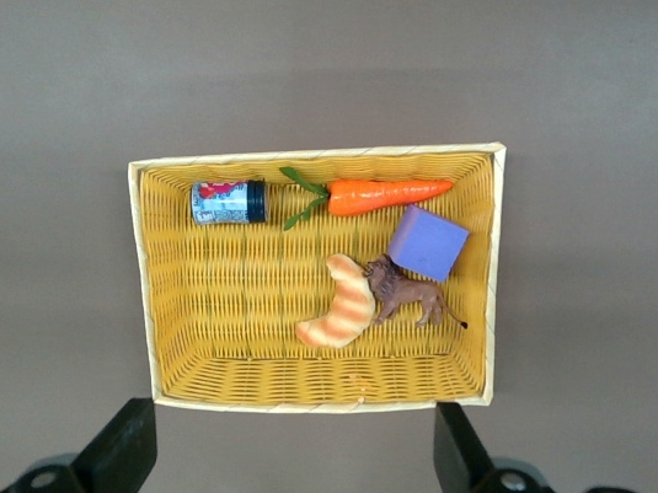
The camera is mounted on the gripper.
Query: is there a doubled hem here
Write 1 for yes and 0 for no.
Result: 0
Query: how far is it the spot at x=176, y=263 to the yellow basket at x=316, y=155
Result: Approximately 0.218 metres.
